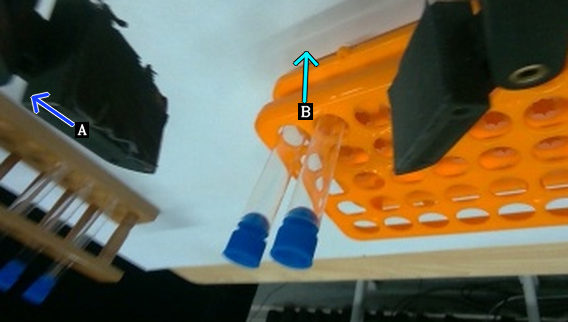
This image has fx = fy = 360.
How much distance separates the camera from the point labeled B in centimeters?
Looks like 20.4cm.
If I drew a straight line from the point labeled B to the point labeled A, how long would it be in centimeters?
I'd say 15.6cm.
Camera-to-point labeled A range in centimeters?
It's 6.8cm away.
